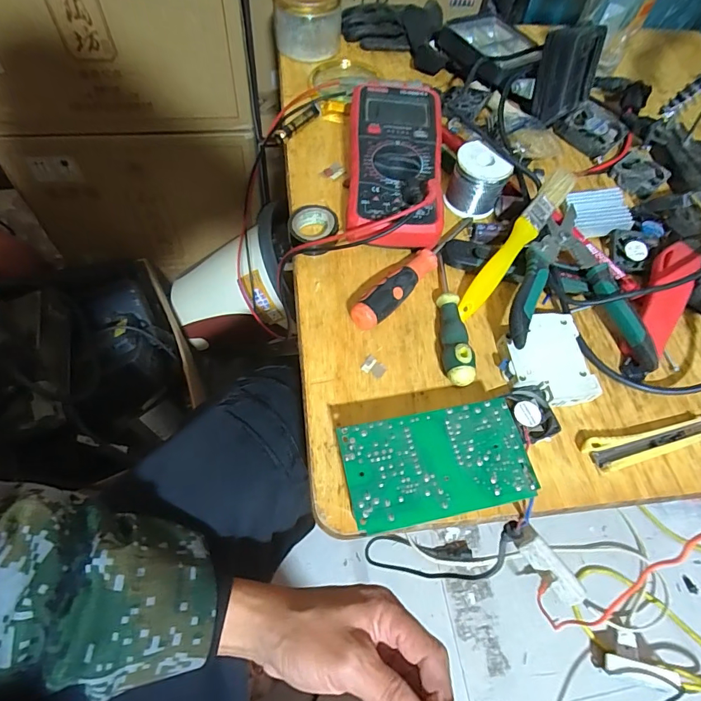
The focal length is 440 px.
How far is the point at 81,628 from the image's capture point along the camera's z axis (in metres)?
0.26

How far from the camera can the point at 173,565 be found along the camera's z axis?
0.29 metres

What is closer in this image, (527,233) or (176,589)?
(176,589)

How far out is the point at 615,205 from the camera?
0.43 meters

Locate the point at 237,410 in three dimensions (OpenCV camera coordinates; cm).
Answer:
(-9.9, 5.3, 38.5)

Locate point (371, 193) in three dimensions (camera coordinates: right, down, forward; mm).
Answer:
(19, -142, 393)

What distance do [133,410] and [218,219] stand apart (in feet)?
1.22

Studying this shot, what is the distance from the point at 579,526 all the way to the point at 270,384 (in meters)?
0.73

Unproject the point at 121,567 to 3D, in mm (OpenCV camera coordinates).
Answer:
(-145, 137, 277)

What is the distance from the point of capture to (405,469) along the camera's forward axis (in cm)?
28.6

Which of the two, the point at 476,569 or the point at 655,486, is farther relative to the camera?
the point at 476,569

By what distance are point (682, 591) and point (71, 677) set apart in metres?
0.95

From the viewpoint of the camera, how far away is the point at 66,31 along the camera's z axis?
1.680 ft

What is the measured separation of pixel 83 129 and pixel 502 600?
995 millimetres

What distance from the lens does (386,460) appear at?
287 mm

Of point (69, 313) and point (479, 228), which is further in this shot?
point (69, 313)

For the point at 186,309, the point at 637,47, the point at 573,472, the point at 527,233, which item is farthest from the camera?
the point at 186,309

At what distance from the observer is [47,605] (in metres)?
0.26

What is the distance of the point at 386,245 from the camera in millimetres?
399

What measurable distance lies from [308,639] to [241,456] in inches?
5.68

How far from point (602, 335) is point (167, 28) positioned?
656mm

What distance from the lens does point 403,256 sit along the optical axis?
413 millimetres

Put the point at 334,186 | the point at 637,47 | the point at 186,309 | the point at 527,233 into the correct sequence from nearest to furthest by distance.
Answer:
the point at 527,233 < the point at 334,186 < the point at 637,47 < the point at 186,309
